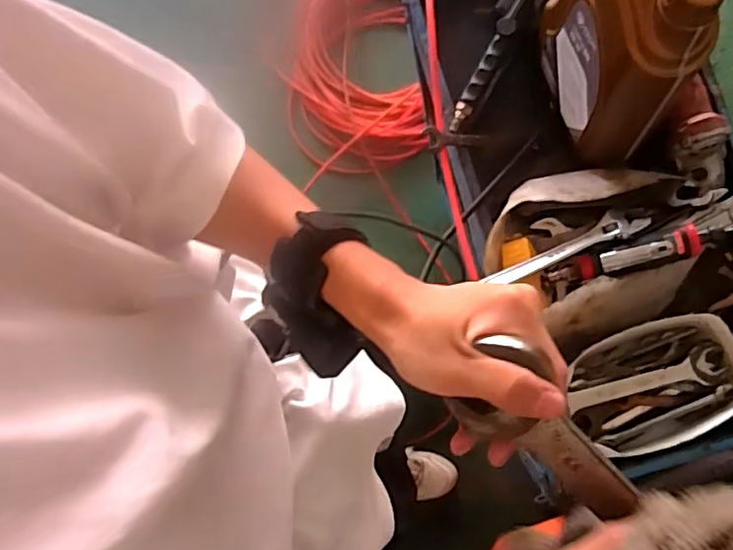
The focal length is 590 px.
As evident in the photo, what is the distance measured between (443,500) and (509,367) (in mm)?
1193

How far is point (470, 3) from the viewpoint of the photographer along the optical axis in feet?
2.77

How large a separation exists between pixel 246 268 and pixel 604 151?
45.8 centimetres

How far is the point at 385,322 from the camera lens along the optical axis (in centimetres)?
31.6

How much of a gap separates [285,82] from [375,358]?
3.887 feet

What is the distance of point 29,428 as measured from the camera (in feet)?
0.81

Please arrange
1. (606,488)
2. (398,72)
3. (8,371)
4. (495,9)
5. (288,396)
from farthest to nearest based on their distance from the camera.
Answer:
(398,72) → (495,9) → (288,396) → (606,488) → (8,371)

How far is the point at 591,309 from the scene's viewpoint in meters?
0.66

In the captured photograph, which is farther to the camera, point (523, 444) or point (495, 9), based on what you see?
point (495, 9)

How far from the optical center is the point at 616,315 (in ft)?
2.24

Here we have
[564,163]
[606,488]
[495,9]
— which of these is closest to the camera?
[606,488]

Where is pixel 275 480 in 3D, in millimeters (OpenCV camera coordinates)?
(-57, 139, 412)

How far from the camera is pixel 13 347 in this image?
0.850 ft

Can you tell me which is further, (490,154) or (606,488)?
(490,154)

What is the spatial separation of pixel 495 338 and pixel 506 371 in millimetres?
17

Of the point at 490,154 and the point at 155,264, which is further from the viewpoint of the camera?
the point at 490,154

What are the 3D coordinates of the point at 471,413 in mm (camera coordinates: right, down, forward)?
(55, 71, 294)

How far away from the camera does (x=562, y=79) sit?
694 millimetres

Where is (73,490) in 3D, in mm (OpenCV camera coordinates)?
(-111, 85, 256)

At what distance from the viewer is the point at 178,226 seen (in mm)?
363

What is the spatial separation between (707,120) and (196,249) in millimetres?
584

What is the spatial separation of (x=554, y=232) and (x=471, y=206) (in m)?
0.11

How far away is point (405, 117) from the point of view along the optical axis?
1545 mm
